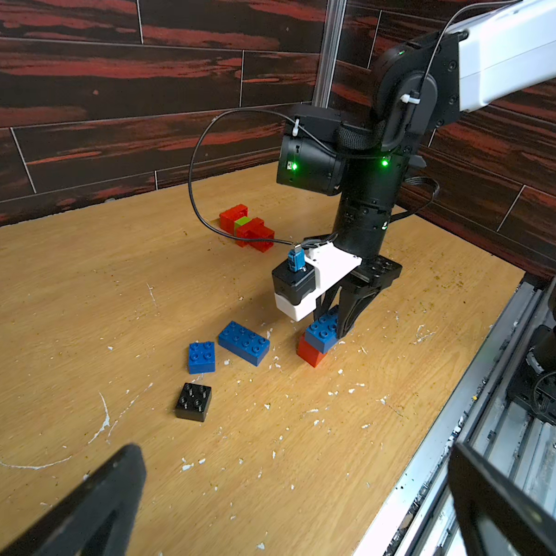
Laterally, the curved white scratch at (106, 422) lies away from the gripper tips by 0.196 m left.
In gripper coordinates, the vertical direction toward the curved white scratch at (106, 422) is down.
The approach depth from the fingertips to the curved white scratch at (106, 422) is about 0.173 m.
